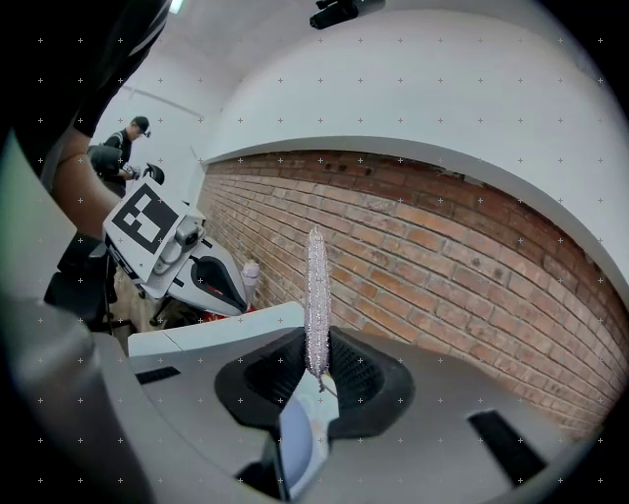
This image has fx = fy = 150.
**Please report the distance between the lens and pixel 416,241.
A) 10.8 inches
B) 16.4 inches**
B) 16.4 inches

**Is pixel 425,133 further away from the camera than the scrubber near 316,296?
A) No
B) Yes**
B) Yes

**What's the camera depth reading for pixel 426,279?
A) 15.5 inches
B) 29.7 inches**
A) 15.5 inches

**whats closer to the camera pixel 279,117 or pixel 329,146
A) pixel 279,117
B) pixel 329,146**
B) pixel 329,146

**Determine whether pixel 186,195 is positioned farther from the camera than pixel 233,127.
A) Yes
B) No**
A) Yes

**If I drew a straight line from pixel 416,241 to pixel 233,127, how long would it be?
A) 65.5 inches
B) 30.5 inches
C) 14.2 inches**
A) 65.5 inches

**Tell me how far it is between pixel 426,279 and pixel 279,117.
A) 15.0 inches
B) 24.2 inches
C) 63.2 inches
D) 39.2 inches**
D) 39.2 inches

